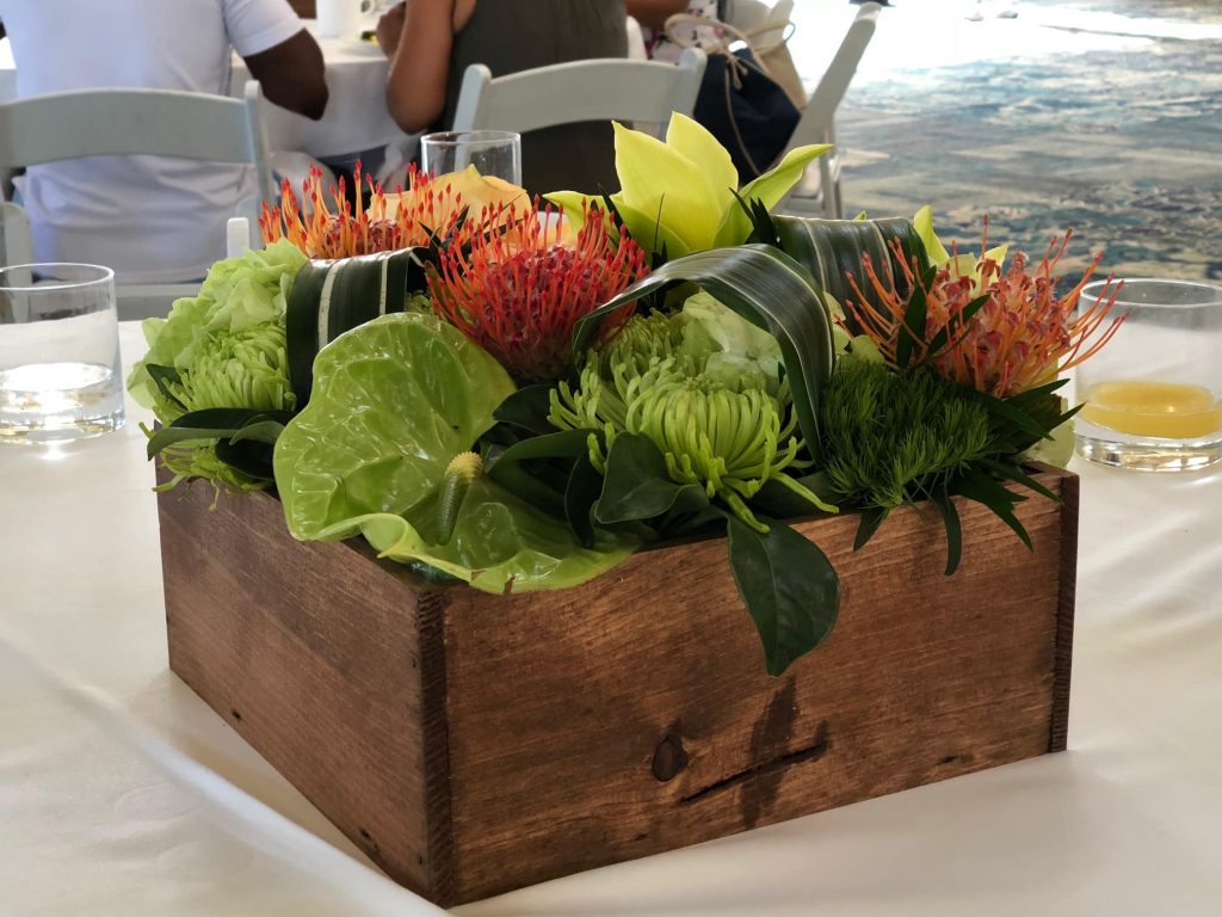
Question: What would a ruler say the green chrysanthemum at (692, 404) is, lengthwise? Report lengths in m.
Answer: Roughly 0.110 m

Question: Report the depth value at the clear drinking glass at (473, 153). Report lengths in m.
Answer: Roughly 1.627 m

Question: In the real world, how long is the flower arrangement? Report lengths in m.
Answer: Roughly 0.380 m

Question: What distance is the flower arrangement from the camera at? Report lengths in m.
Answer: Roughly 0.850 m

